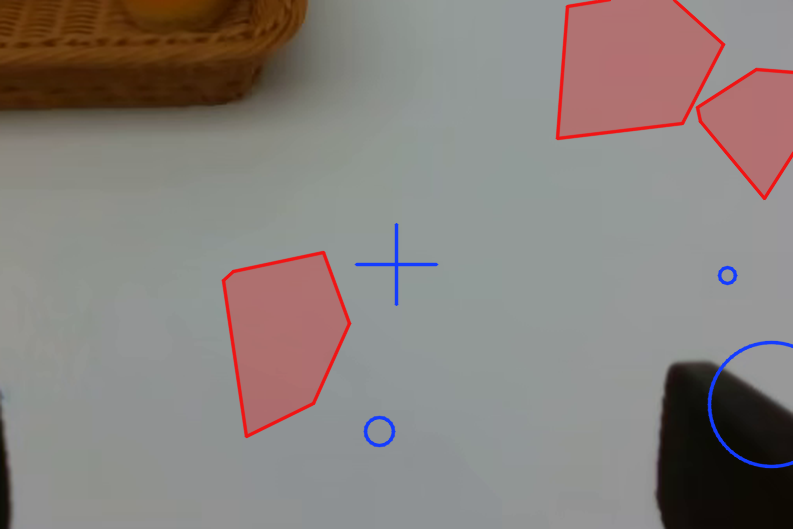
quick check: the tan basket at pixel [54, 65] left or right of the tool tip left
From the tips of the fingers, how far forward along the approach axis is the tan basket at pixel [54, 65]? 31.8 cm
